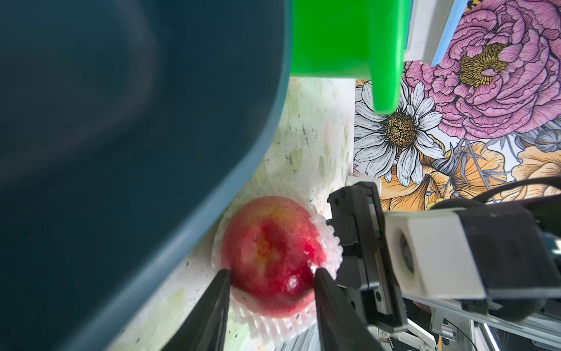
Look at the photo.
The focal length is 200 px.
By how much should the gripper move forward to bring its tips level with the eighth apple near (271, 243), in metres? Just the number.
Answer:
0.012
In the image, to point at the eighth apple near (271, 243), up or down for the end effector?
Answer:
up
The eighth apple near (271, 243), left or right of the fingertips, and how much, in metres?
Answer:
left by 0.002
